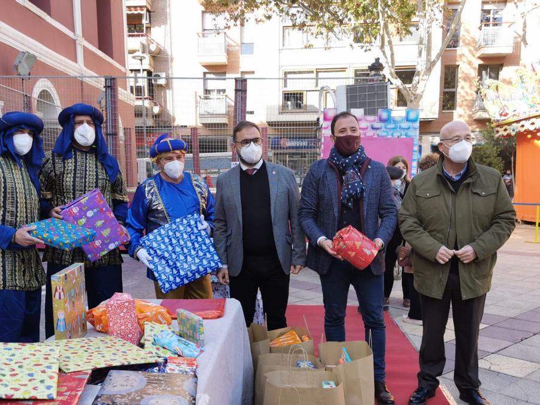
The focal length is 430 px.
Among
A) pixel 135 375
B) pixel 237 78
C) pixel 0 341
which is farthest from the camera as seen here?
pixel 237 78

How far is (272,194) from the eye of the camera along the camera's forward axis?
295cm

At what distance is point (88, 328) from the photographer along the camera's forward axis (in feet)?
6.53

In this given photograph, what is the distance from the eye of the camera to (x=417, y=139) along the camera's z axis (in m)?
6.52

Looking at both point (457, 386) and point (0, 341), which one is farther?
point (457, 386)

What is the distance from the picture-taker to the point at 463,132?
8.74 ft

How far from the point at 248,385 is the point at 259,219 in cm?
106

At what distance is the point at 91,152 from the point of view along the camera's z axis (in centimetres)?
283

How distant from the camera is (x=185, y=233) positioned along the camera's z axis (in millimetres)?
2710

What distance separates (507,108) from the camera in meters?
12.9

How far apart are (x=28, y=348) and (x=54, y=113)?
8.42m

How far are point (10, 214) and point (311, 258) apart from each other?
182cm

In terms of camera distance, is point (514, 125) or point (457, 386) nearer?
point (457, 386)

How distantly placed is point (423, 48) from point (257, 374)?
1101cm

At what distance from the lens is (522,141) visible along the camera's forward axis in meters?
13.1

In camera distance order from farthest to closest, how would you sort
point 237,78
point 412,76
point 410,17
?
1. point 412,76
2. point 410,17
3. point 237,78

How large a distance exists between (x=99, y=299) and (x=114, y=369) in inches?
55.3

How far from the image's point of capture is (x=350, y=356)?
2431 mm

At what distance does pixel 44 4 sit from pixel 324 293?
10266 mm

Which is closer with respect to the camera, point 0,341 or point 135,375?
point 135,375

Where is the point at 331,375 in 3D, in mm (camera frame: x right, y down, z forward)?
(294, 834, 2091)

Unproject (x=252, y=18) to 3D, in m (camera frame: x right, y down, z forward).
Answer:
(-0.88, -9.31, 21.89)

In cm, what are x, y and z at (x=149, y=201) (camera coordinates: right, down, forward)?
(-83, -1, 295)
